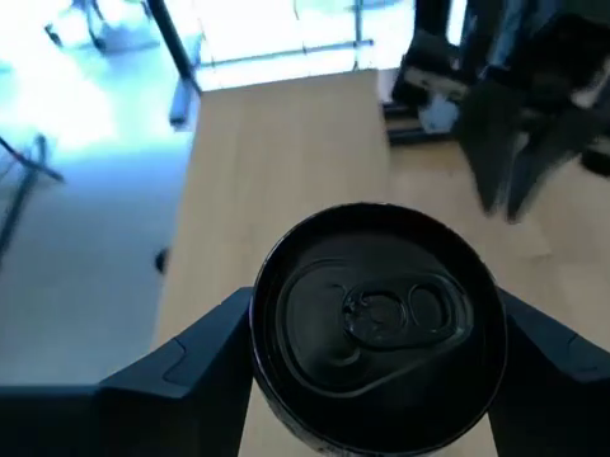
(1) Estimate the real-world distance between point 106,126 and point 267,107. Measure in mm.
Solution: 1941 mm
(2) Estimate the real-world distance between point 306,117 and point 214,20. Measure in mm.
Solution: 2052 mm
(3) Estimate the real-world distance between point 60,366 and point 342,103. Measure in mm.
Solution: 1358 mm
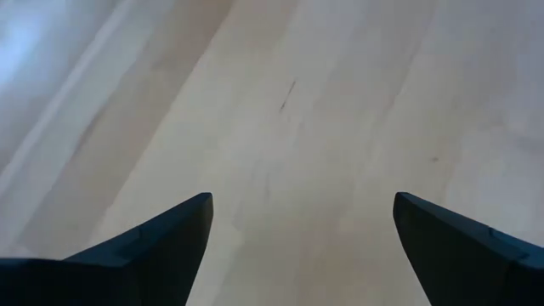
(4) Estimate the real-world distance between point 115,218 and point 104,45. Measure in mm.
Solution: 141 mm
(5) Estimate the real-world distance between point 43,207 and point 145,32. Measure in mm.
Solution: 153 mm
(6) Estimate the real-world distance between point 141,160 and point 269,106. Measure in mm.
Solution: 100 mm
